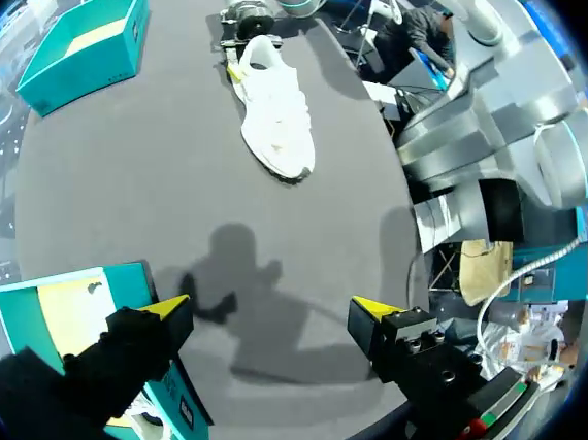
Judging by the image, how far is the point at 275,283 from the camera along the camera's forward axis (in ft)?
1.202

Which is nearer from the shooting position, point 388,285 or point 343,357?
point 343,357

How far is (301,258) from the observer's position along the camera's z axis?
0.390m

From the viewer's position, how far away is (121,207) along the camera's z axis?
28.7cm

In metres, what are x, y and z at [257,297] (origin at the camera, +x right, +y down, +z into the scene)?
(-0.061, 0.132, 0.352)

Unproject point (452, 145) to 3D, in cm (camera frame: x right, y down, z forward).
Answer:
(55.8, -25.8, 58.4)

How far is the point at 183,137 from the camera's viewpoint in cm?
34.2

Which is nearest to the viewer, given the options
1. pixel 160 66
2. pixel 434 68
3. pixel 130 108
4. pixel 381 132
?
pixel 130 108

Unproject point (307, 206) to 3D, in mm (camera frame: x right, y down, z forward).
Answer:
(26, -25, 408)

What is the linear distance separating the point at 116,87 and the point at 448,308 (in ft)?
8.623

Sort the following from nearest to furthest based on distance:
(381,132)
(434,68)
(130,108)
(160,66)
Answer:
(130,108)
(160,66)
(381,132)
(434,68)

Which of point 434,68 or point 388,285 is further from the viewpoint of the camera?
point 434,68

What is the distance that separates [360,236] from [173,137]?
1.364 ft

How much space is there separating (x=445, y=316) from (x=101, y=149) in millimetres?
2529

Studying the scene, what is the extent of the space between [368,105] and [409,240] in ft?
1.232

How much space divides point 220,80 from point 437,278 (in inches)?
78.21

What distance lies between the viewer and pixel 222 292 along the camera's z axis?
0.333 meters

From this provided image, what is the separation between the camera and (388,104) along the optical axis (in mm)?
881

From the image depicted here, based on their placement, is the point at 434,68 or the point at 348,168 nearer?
the point at 348,168

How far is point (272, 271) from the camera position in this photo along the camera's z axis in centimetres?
36.8

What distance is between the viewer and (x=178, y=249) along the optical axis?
12.49 inches

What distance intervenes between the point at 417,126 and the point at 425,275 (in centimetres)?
60.8

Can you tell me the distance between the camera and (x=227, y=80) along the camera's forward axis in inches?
15.28
